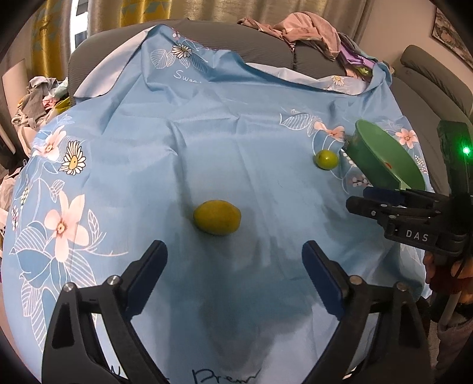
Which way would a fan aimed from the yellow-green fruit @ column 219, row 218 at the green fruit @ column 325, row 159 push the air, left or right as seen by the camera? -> right
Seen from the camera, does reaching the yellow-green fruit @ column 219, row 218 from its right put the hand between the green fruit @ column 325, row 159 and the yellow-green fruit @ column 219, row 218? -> yes
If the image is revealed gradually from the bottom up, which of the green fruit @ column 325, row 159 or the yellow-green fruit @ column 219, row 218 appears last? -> the green fruit
